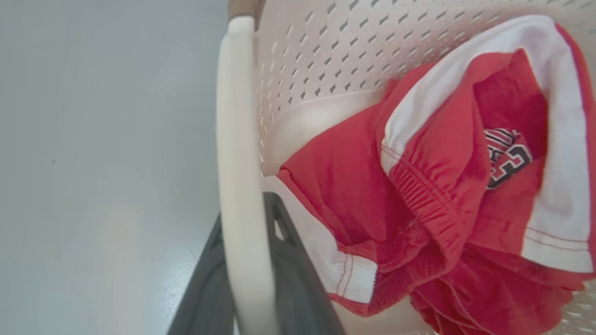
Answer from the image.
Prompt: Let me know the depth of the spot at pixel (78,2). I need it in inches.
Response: 9.3 in.

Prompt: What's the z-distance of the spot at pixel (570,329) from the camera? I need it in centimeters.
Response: 19.5 cm.

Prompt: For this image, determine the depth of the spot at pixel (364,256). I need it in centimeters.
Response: 16.0 cm.

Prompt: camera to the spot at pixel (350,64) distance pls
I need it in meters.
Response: 0.205 m.

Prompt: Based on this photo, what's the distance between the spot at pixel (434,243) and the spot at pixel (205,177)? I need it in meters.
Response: 0.165 m.

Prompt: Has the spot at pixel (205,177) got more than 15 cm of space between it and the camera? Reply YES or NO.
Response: YES.

